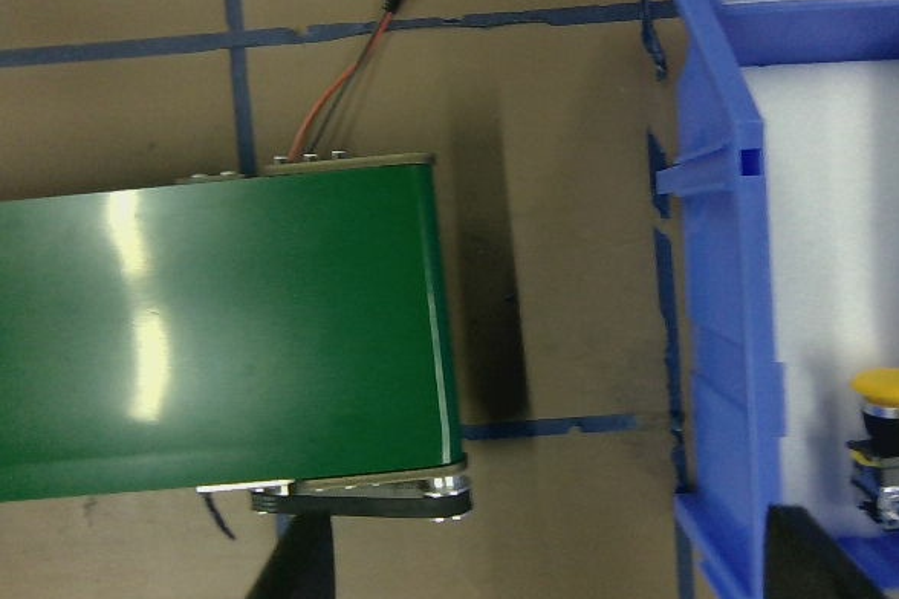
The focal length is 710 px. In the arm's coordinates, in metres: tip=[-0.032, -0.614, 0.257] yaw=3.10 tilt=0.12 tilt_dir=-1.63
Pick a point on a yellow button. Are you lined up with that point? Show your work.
Yellow button: pixel (889, 387)
Where the gripper would land: (514, 371)
Offset right in the picture ≈ 0.191 m
Offset up in the picture ≈ -0.004 m
Picture right, in the arm's axes = (cos(yaw), sin(yaw)) = (cos(3.10), sin(3.10)) = (-0.999, 0.042)
Picture up, in the arm's axes = (-sin(yaw), cos(yaw)) = (-0.042, -0.999)
Move = offset right × picture right + offset up × picture up = 0.191 × (-0.999, 0.042) + (-0.004) × (-0.042, -0.999) = (-0.191, 0.012) m
New position = tip + move = (-0.032, -0.614) + (-0.191, 0.012) = (-0.223, -0.602) m
Length of the move = √((-0.191)² + 0.012²) = 0.191 m
Lined up (within 0.02 m)? 0.191 ≥ 0.02, so no
